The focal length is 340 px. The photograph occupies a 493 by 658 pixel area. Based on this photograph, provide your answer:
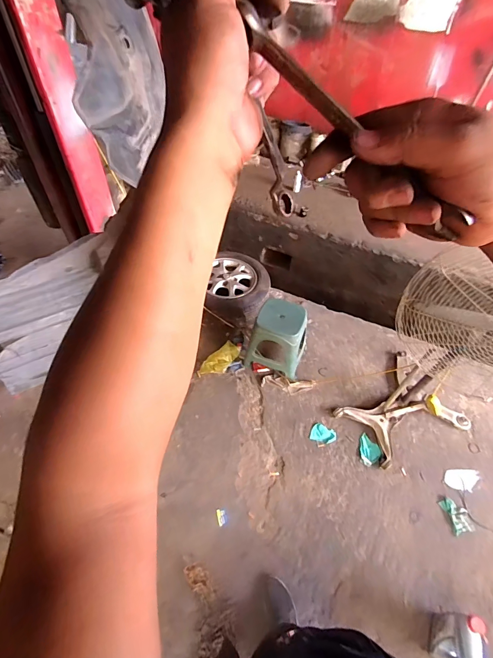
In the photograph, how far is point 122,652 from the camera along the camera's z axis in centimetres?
17.4

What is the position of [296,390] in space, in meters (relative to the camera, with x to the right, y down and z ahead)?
(0.271, 0.334, 1.857)

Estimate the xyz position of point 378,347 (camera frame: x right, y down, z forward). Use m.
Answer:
(0.781, 0.109, 2.034)

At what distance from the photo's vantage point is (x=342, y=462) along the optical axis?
5.381 ft

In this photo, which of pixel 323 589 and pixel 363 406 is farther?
pixel 363 406

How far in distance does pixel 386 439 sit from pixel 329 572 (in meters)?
0.65

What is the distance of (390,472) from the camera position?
161.7cm

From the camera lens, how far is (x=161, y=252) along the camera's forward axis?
23.5cm

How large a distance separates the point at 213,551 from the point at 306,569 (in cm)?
37.8

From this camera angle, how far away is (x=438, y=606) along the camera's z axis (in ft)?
4.32

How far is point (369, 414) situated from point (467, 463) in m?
0.51

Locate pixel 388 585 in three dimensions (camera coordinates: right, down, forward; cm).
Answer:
(55.9, 100.4, 134.6)

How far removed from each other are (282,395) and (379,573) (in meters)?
0.85

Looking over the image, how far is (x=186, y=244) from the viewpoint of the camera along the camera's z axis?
9.28 inches

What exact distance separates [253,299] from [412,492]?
1283 mm

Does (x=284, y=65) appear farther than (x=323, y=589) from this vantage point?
No

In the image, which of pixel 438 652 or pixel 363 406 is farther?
pixel 363 406

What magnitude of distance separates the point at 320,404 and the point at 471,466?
2.515ft

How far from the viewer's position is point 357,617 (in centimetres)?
129.2

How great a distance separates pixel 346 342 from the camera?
2.08m

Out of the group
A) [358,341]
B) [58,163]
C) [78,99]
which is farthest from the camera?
[358,341]

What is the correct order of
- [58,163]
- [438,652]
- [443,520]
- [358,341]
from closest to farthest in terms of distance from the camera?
1. [438,652]
2. [443,520]
3. [58,163]
4. [358,341]

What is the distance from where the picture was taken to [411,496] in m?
1.55
